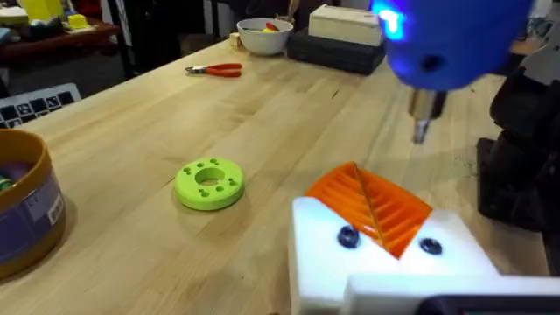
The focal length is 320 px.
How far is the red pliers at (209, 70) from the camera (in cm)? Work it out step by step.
Physical size ≈ 12.5 cm
Edges: (186, 70), (240, 70)
Size in the image = 240 - 186 = 54 px
Distance from the camera = focal length × physical size / size in the image = 320 × 12.5 / 54 = 74.1 cm
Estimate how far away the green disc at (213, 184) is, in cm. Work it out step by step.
Physical size ≈ 8.5 cm
Edges: (174, 184), (242, 184)
Size in the image = 242 - 174 = 68 px
Distance from the camera = focal length × physical size / size in the image = 320 × 8.5 / 68 = 40.0 cm
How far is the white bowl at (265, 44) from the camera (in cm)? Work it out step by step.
Physical size ≈ 12.3 cm
Edges: (241, 36), (288, 36)
Size in the image = 288 - 241 = 47 px
Distance from the camera = focal length × physical size / size in the image = 320 × 12.3 / 47 = 83.7 cm
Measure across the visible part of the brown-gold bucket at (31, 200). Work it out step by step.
Physical size ≈ 13.3 cm
Edges: (32, 134), (32, 263)
Size in the image = 263 - 134 = 129 px
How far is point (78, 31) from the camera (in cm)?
136.1
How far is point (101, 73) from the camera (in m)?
3.096
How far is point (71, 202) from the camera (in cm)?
39.4
